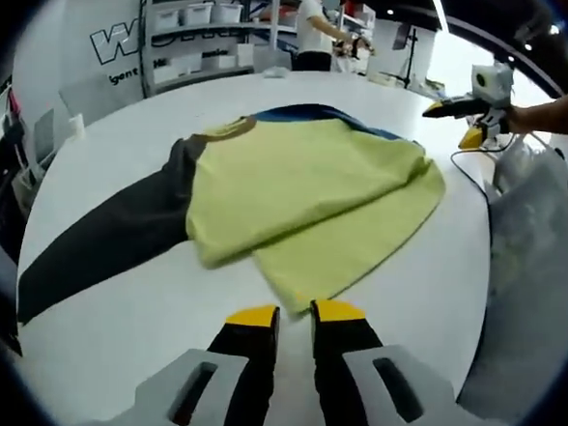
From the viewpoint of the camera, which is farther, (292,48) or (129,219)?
(292,48)

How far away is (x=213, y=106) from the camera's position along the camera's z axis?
1.536ft

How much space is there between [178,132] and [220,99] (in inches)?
10.36

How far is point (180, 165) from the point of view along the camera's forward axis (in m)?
0.23

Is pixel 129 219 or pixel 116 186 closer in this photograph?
pixel 129 219

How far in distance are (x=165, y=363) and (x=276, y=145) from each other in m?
0.30

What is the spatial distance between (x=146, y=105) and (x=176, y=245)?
28.33 inches

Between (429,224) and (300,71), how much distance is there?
136.4 centimetres

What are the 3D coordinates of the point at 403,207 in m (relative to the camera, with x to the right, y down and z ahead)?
(0.141, -0.006, 0.214)

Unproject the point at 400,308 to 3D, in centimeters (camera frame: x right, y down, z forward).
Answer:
(9.2, 7.7, 13.2)

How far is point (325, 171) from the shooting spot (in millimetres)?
256

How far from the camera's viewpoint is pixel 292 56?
190.5cm

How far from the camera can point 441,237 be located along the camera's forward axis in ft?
0.60

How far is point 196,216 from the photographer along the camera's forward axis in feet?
0.60

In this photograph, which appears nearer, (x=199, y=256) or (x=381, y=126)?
(x=199, y=256)

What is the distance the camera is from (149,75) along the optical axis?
1381 millimetres

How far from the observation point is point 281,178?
0.24 m

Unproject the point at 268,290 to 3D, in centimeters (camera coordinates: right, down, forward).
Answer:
(-1.2, 5.7, 14.4)

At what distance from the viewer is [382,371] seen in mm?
51

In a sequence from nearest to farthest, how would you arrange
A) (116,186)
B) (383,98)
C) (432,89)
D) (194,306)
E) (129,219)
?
(194,306)
(129,219)
(116,186)
(383,98)
(432,89)

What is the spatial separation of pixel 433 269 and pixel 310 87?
30.96 inches

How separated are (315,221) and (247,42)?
10.401ft

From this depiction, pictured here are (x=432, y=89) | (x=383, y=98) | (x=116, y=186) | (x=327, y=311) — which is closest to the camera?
(x=327, y=311)
